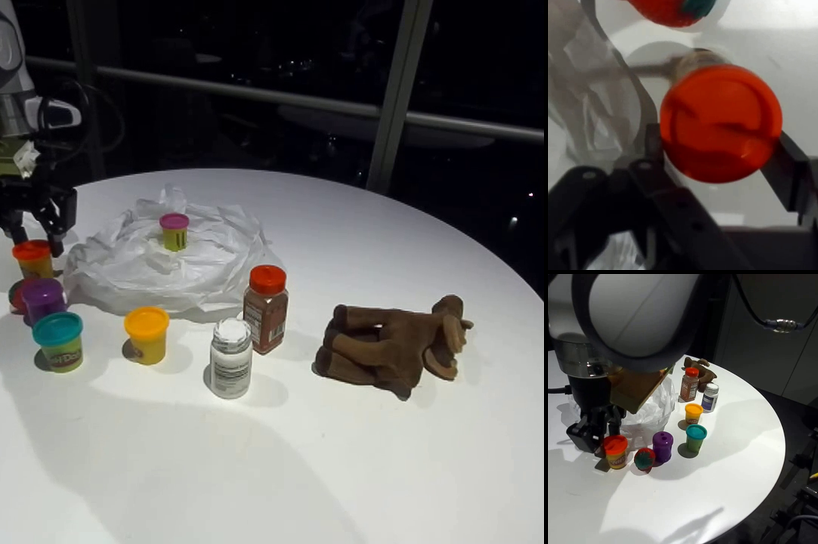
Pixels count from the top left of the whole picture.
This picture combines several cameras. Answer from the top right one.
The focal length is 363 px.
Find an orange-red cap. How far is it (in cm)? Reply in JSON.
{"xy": [724, 105], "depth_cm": 14.4}
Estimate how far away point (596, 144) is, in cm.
21.0
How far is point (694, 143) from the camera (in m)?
0.15
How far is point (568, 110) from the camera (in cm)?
20.3
